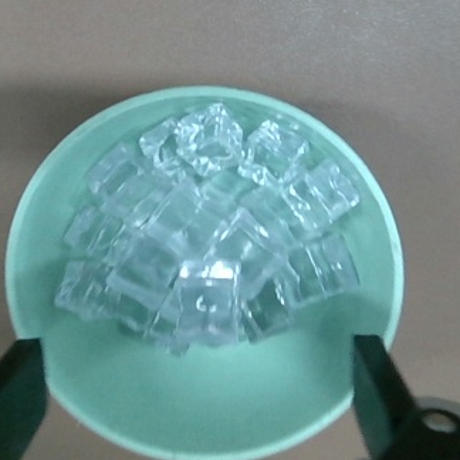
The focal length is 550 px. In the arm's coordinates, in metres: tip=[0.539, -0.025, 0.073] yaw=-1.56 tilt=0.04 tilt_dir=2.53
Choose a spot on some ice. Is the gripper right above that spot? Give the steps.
Ice: pixel (205, 240)
Going straight down, the gripper lands at: (208, 283)
Error right in the image ≈ -0.001 m
Error up in the image ≈ 0.018 m
Image right, in the arm's axes = (cos(yaw), sin(yaw)) = (cos(-1.56), sin(-1.56)) = (0.011, -1.000)
Image up, in the arm's axes = (-sin(yaw), cos(yaw)) = (1.000, 0.011)
Move = error right * image right + error up * image up = -0.001 * (0.011, -1.000) + 0.018 * (1.000, 0.011) = (0.018, 0.001) m
Target = tip + move = (0.539, -0.025) + (0.018, 0.001) = (0.557, -0.024) m
Length of the move = sqrt(0.018^2 + 0.001^2) = 0.018 m
Lined up (within 0.02 m)? 0.018 < 0.02, so yes
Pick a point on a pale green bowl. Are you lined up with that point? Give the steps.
Pale green bowl: pixel (205, 402)
Going straight down, the gripper lands at: (208, 283)
Error right in the image ≈ -0.001 m
Error up in the image ≈ -0.043 m
Image right, in the arm's axes = (cos(yaw), sin(yaw)) = (cos(-1.56), sin(-1.56)) = (0.011, -1.000)
Image up, in the arm's axes = (-sin(yaw), cos(yaw)) = (1.000, 0.011)
Move = error right * image right + error up * image up = -0.001 * (0.011, -1.000) + (-0.043) * (1.000, 0.011) = (-0.043, 0.001) m
Target = tip + move = (0.539, -0.025) + (-0.043, 0.001) = (0.496, -0.024) m
Length of the move = sqrt((-0.043)^2 + 0.001^2) = 0.043 m
Lined up (within 0.02 m)? 0.043 >= 0.02, so no
